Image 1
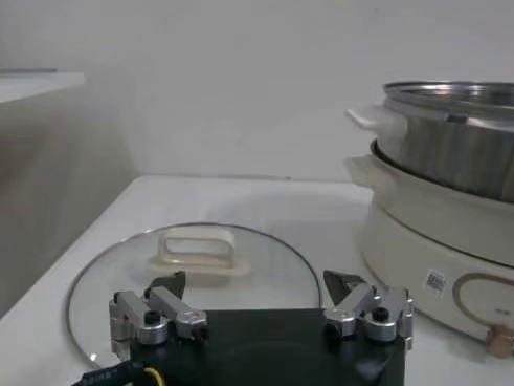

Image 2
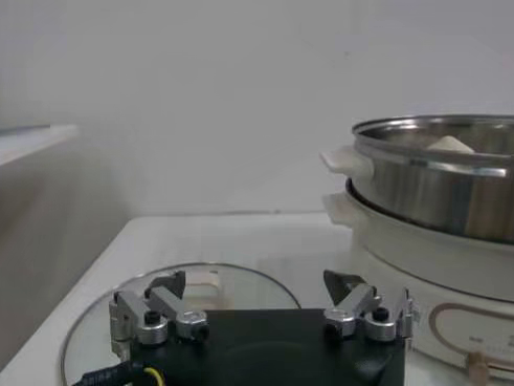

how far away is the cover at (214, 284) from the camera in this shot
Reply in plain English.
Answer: It's 391 millimetres away.
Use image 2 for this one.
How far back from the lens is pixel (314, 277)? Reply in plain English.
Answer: The camera is 517 millimetres from pixel (314, 277).
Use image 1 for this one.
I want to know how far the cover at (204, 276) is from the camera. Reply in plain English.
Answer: It's about 410 millimetres away.
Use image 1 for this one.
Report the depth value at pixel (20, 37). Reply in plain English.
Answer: 622 millimetres.
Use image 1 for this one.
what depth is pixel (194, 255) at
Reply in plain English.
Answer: It's about 383 millimetres away.
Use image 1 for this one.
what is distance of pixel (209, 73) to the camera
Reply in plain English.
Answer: It's 654 millimetres away.
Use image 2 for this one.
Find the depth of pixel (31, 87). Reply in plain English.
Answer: Its depth is about 657 millimetres.
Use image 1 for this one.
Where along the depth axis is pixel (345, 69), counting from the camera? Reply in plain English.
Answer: It's 653 millimetres away.
